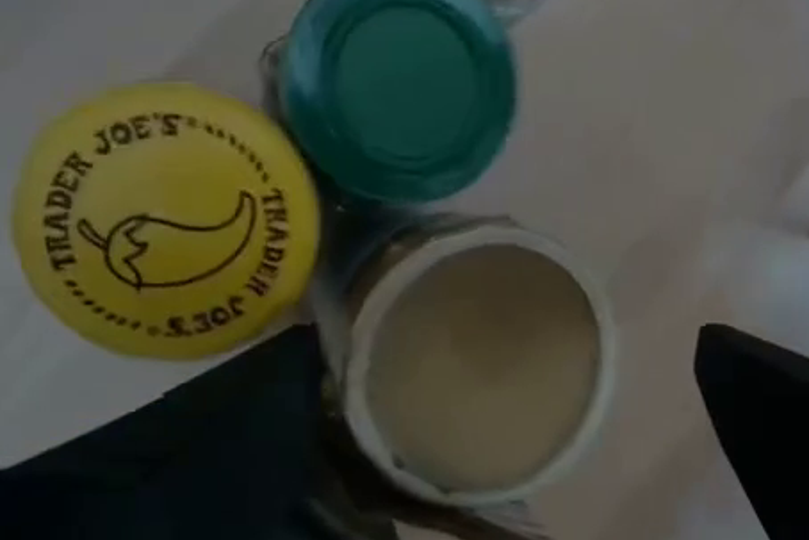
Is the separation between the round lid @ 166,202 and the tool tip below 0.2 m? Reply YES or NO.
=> YES
